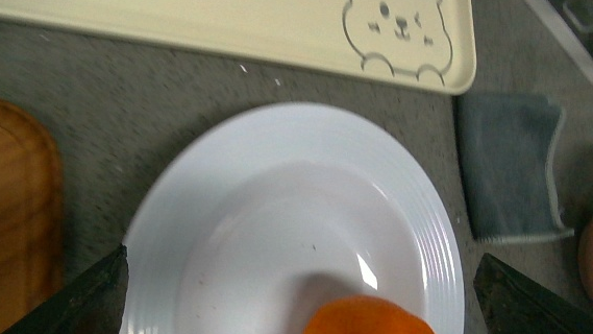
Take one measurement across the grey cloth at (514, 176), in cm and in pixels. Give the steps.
True size: about 12.5 cm
Edges: (508, 94), (519, 241)
Size in pixels = sqrt((519 - 508)^2 + (241 - 94)^2) = 147 px
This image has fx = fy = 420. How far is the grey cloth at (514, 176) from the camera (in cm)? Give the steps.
Depth = focal length * true size / size in pixels = 420 * 12.5 / 147 = 35.7 cm
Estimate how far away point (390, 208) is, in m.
0.256
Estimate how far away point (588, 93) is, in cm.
46.7
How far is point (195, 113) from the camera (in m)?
0.237
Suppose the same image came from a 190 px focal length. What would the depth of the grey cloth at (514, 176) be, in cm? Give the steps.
Depth = focal length * true size / size in pixels = 190 * 12.5 / 147 = 16.2 cm
